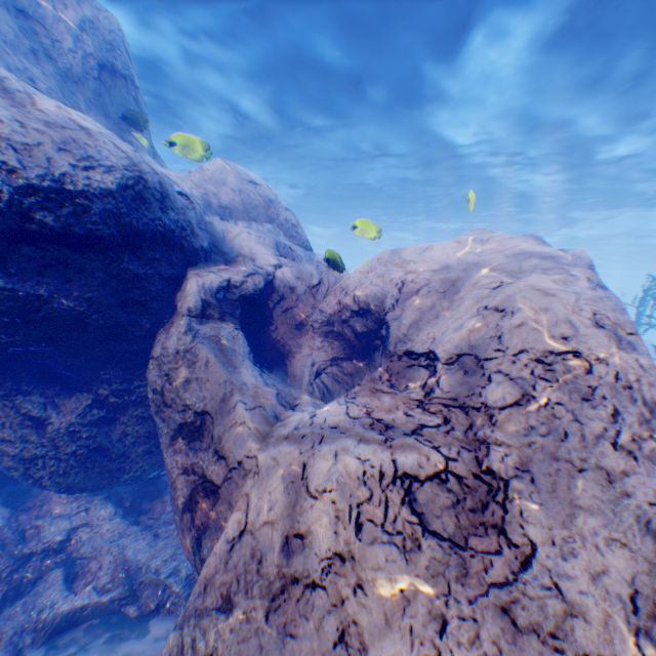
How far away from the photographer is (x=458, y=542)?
2684 millimetres

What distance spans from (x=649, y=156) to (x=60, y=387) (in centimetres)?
2173

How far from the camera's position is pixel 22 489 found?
242 inches

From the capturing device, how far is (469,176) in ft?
58.7

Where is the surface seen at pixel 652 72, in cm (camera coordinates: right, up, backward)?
(934, 736, -945)

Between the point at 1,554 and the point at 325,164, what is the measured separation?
60.8 feet

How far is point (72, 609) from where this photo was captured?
16.1 feet

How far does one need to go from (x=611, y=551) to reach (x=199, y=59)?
1442 centimetres

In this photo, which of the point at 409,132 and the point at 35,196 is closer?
the point at 35,196

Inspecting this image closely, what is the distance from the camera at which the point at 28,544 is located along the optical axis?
549 centimetres

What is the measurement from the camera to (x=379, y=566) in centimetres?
264

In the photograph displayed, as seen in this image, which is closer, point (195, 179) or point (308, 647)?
point (308, 647)

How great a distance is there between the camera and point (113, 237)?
3.96 metres

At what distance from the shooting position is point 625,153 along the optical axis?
46.1ft

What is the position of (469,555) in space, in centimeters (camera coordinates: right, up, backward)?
(112, -179, -258)

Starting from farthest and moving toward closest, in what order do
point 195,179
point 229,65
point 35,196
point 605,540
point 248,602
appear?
point 229,65 → point 195,179 → point 35,196 → point 248,602 → point 605,540

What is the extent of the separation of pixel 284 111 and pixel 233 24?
13.6 ft

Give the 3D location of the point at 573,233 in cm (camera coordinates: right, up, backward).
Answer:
(2082, 804, -2781)

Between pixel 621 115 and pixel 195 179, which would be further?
pixel 621 115

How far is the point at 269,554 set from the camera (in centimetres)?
287

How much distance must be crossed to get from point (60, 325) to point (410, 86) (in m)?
12.2

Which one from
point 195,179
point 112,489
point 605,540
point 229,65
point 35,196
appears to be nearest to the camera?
point 605,540

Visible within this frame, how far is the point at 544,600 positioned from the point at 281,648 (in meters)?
1.94
